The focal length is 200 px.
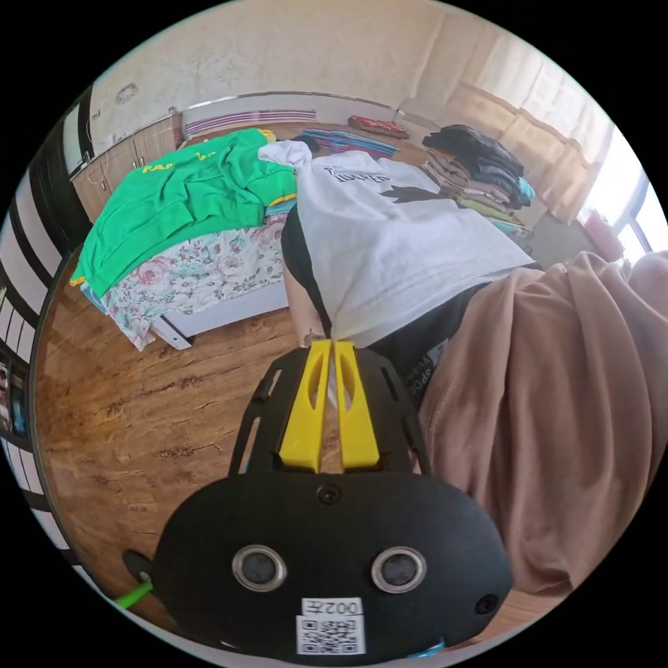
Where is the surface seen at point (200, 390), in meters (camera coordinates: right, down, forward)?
(-0.703, 0.264, 0.833)

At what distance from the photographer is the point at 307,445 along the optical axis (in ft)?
0.210

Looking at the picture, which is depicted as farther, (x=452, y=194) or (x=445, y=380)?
(x=452, y=194)

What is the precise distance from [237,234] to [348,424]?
0.615 metres

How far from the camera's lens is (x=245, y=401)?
33.45 inches

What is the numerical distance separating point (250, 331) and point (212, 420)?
51.0cm

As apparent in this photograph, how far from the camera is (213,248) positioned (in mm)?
482

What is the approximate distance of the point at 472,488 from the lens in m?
0.110

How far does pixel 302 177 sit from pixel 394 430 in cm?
58.8

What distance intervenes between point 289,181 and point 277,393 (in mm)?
550

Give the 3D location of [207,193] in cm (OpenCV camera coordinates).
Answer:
(-34.1, -37.9, 35.6)

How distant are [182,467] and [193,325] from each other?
708 mm

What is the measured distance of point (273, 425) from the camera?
70mm

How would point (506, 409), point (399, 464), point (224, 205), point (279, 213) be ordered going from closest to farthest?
point (399, 464), point (506, 409), point (224, 205), point (279, 213)

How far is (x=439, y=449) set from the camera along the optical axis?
0.139 metres

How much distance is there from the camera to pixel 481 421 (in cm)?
12.4

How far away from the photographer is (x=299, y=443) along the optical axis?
64 millimetres

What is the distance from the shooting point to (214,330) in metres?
0.983

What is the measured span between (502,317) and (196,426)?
3.721ft

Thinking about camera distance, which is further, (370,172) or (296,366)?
(370,172)

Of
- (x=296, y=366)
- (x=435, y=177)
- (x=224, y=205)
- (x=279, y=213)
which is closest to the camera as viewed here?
(x=296, y=366)

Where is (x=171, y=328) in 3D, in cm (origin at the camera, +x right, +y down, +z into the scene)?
(-77.7, -4.9, 71.9)

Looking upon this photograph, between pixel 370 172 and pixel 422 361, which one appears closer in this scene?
pixel 422 361
